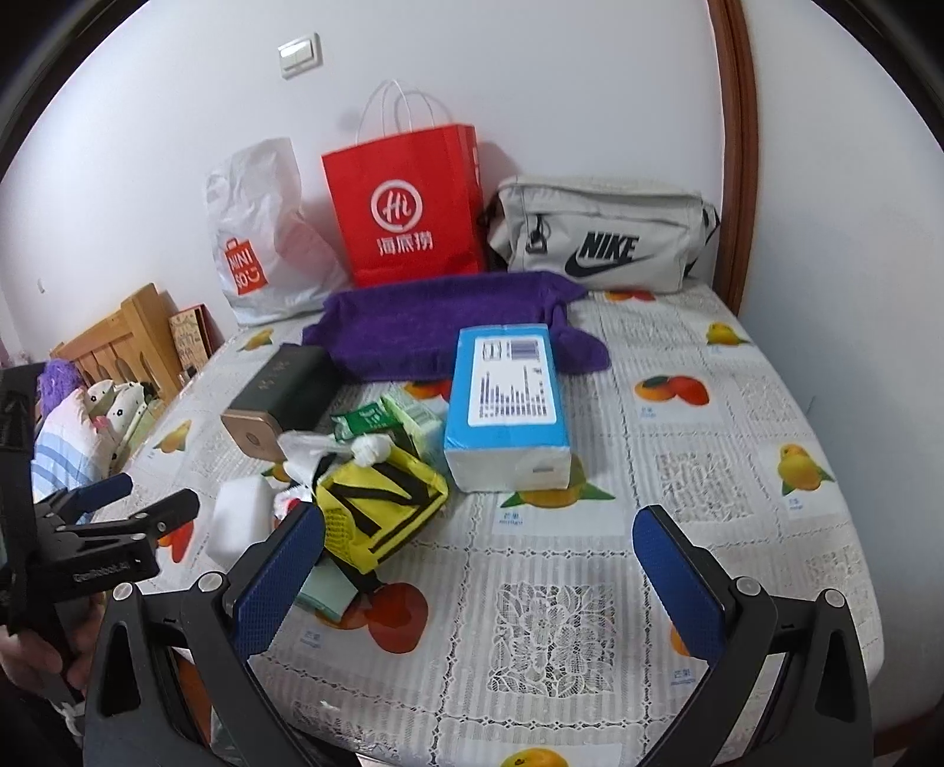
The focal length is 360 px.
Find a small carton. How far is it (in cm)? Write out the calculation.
Location: (506, 429)
Opposite edges: (449, 410), (561, 406)
Apparent size = √((561 − 449)² + (410 − 406)²) = 112 px
True size ≈ 8.5 cm
Depth = focal length × true size / apparent size = 360 × 8.5 / 112 = 27.3 cm
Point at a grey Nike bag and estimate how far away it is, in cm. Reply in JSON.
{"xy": [601, 232], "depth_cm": 47.5}
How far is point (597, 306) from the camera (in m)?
0.502
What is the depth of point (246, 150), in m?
0.373
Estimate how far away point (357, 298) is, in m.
0.545
